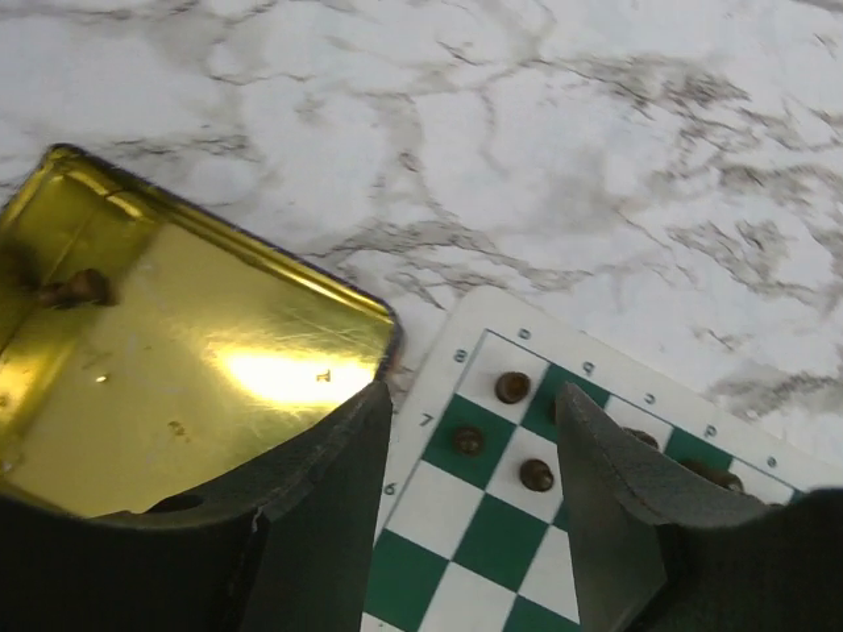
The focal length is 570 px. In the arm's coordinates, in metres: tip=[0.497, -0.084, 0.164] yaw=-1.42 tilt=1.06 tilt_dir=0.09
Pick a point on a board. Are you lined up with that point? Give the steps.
Board: pixel (472, 556)
Spot straight below the gripper: (451, 412)
Gap right in the image ≈ 0.011 m
Gap up in the image ≈ -0.070 m
Image right, in the arm's axes = (cos(yaw), sin(yaw)) = (cos(-1.42), sin(-1.42)) = (0.150, -0.989)
Image up, in the arm's axes = (-sin(yaw), cos(yaw)) = (0.989, 0.150)
Move = gap right × image right + gap up × image up = 0.011 × (0.150, -0.989) + (-0.070) × (0.989, 0.150) = (-0.068, -0.021) m
New position = tip + move = (0.497, -0.084) + (-0.068, -0.021) = (0.429, -0.105) m
Distance to move = √((-0.068)² + (-0.021)²) = 0.071 m
Lined up (within 0.02 m)? 0.071 ≥ 0.02, so no
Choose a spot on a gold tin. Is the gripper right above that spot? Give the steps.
Gold tin: pixel (108, 402)
Spot straight below the gripper: (451, 412)
Gap right in the image ≈ -0.165 m
Gap up in the image ≈ 0.005 m
Image right, in the arm's axes = (cos(yaw), sin(yaw)) = (cos(-1.42), sin(-1.42)) = (0.150, -0.989)
Image up, in the arm's axes = (-sin(yaw), cos(yaw)) = (0.989, 0.150)
Move = gap right × image right + gap up × image up = -0.165 × (0.150, -0.989) + 0.005 × (0.989, 0.150) = (-0.020, 0.164) m
New position = tip + move = (0.497, -0.084) + (-0.020, 0.164) = (0.477, 0.080) m
Distance to move = √((-0.020)² + 0.164²) = 0.165 m
Lined up (within 0.02 m)? 0.165 ≥ 0.02, so no
